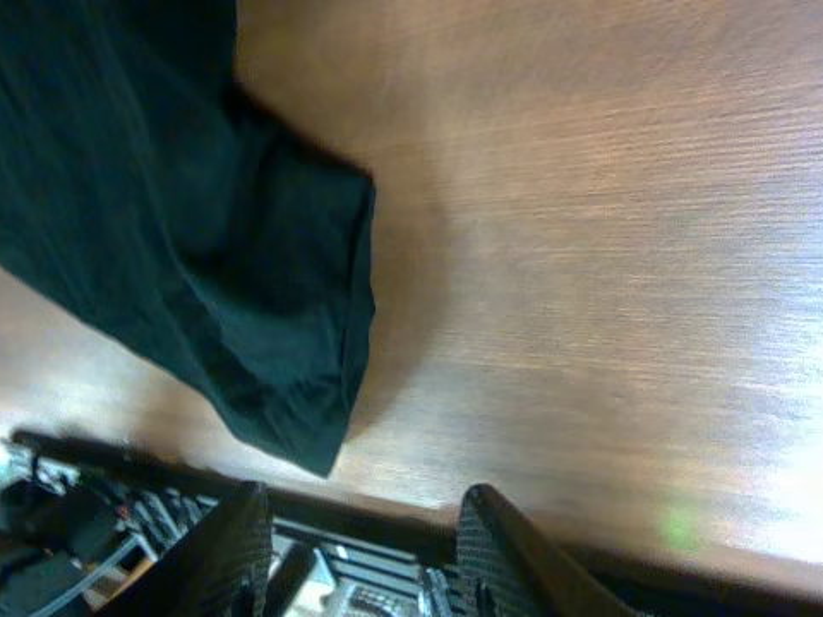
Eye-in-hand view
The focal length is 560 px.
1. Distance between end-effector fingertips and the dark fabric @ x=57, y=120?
0.303 metres
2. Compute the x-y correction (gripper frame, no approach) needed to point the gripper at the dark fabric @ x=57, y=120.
left by 0.171 metres, then up by 0.038 metres
